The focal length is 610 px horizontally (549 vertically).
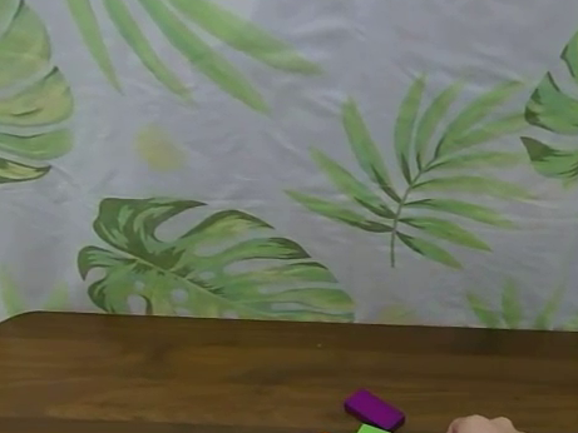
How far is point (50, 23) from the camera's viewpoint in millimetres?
576

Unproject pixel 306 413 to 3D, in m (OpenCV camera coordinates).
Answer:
(0.015, 0.220, 0.598)

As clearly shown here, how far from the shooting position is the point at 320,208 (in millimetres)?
616

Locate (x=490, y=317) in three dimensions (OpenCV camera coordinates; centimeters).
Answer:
(23.6, 13.0, 68.2)

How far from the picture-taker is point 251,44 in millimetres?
526

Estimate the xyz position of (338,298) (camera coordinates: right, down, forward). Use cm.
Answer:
(5.6, 10.5, 70.3)

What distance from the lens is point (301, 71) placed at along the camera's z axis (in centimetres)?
53.0

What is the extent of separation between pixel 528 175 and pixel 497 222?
6.5 centimetres

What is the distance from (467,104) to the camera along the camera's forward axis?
514 millimetres

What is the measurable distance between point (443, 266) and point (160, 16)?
1.193 ft

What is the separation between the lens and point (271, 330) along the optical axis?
727mm

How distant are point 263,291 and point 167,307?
0.13 meters

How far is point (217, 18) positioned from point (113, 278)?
0.35 metres

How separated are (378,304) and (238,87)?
0.30 meters

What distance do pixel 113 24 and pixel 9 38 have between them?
0.321 feet

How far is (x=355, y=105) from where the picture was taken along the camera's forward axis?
0.54m

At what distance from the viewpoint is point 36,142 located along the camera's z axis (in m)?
0.64

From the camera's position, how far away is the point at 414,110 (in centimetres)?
53.1
